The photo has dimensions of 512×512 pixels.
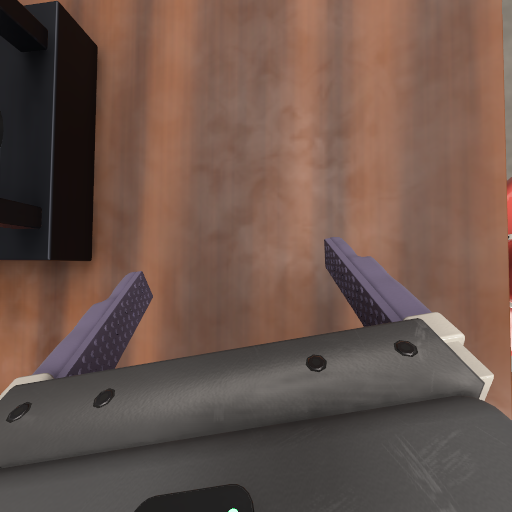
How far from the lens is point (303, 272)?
217 mm

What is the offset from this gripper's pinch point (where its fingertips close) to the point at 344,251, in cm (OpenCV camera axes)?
(5.9, -1.0, -2.5)

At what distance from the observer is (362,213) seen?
212 mm

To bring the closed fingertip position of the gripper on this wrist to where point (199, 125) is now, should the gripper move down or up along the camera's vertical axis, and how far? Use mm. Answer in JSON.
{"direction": "up", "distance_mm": 133}

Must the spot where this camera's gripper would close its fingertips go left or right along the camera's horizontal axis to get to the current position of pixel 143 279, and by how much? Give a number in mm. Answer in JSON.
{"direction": "left", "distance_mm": 56}

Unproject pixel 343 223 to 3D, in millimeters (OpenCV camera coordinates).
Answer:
(77, -28, 214)

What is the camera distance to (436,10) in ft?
0.689

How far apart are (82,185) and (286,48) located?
9.02 inches

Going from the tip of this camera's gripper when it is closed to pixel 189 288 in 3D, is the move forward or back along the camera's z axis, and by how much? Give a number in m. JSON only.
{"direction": "forward", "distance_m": 0.078}

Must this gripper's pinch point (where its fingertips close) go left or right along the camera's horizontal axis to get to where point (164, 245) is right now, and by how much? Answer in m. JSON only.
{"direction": "left", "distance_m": 0.075}

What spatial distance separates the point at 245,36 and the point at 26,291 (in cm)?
33.3

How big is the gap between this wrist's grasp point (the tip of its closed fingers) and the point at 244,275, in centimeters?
7.2

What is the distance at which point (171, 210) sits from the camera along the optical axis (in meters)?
0.235

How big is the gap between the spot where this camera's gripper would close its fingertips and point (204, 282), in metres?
0.086

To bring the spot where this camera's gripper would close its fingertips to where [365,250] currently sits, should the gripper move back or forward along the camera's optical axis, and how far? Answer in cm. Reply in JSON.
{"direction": "forward", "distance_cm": 5.9}

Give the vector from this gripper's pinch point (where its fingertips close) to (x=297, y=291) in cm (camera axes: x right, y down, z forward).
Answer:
(5.0, 2.4, 6.5)

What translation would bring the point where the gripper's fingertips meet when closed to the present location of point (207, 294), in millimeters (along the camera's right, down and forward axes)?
(-32, 28, 75)

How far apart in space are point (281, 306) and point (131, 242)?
15.7cm

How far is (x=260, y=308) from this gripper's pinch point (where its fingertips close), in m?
0.081

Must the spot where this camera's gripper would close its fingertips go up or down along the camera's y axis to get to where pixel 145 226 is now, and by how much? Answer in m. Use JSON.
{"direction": "up", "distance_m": 0.036}
